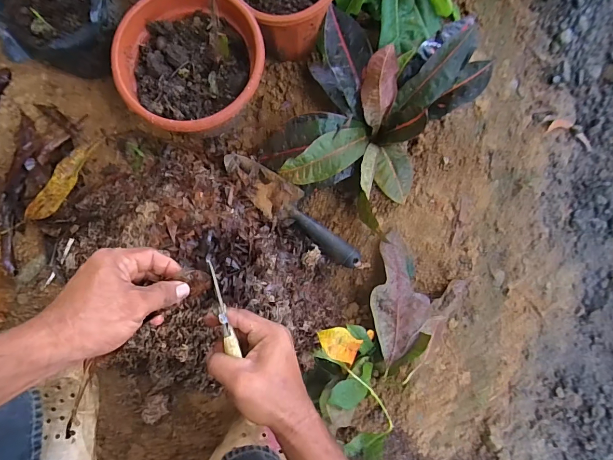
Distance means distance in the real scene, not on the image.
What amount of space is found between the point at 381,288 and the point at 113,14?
565 millimetres

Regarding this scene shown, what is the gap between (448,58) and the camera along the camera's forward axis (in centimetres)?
56.7

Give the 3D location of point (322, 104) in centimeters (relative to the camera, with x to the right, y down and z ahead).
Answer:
(2.3, -21.2, 63.0)

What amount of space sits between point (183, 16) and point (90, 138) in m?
0.247

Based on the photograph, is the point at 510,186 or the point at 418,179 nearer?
the point at 418,179

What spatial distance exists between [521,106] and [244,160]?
0.552 metres

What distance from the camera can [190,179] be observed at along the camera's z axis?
0.544 meters

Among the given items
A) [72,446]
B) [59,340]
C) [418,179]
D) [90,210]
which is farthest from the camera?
[418,179]

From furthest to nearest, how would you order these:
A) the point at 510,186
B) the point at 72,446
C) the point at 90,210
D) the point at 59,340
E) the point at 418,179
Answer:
the point at 510,186 > the point at 418,179 > the point at 90,210 > the point at 72,446 > the point at 59,340

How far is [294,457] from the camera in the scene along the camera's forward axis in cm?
32.8

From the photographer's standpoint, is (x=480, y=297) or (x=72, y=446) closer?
(x=72, y=446)

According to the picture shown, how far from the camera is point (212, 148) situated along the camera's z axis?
597 millimetres

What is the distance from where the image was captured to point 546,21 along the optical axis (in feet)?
2.647

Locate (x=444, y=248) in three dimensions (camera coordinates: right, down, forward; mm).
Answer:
(238, 32, 680)

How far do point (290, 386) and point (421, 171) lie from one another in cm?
46.5

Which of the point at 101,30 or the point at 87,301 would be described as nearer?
the point at 87,301

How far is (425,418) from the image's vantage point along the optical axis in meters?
0.645

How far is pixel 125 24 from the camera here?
47.0cm

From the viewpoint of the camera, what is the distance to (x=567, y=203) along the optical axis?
0.804 meters

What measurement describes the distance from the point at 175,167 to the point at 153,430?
405 mm

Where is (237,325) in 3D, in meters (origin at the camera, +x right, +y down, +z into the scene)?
(-0.069, 0.095, 0.362)

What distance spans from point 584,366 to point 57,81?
1.126 meters

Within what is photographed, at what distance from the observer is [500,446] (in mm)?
744
